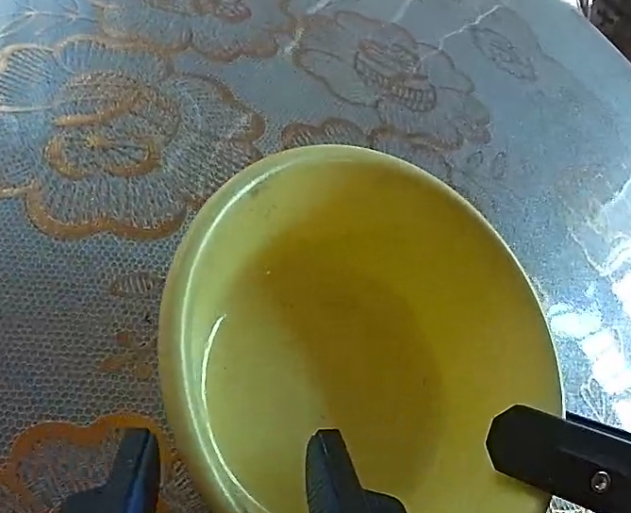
Between the point at (388, 131) and the point at (182, 222), the lens is nearest to the point at (182, 222).
Along the camera's viewing axis, the point at (479, 55) is 352 millimeters out.
Looking through the camera, the point at (278, 124) is about 231 millimeters away.
